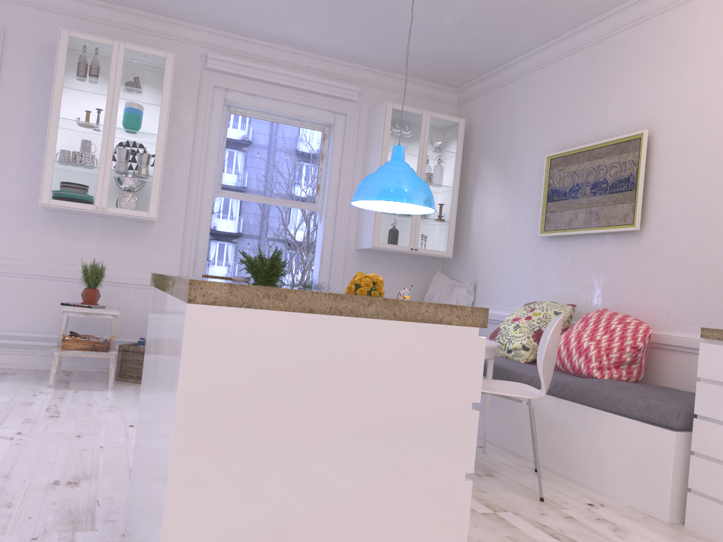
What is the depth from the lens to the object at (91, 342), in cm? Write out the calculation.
Opposite edges: (61, 335), (115, 338)
True span across the view ≈ 37.6 cm
Span in pixels = √((115 − 61)² + (338 − 335)²) = 54 px
Focal length ≈ 630 px
Distance from the camera = focal length × true span / span in pixels = 630 × 37.6 / 54 = 438.7 cm
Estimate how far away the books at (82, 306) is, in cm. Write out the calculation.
Opposite edges: (60, 304), (105, 307)
True span across the view ≈ 32.9 cm
Span in pixels = √((105 − 60)² + (307 − 304)²) = 45 px
Distance from the camera = focal length × true span / span in pixels = 630 × 32.9 / 45 = 460.6 cm
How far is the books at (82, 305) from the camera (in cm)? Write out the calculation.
Opposite edges: (60, 304), (105, 307)
True span across the view ≈ 32.8 cm
Span in pixels = √((105 − 60)² + (307 − 304)²) = 45 px
Distance from the camera = focal length × true span / span in pixels = 630 × 32.8 / 45 = 459.2 cm
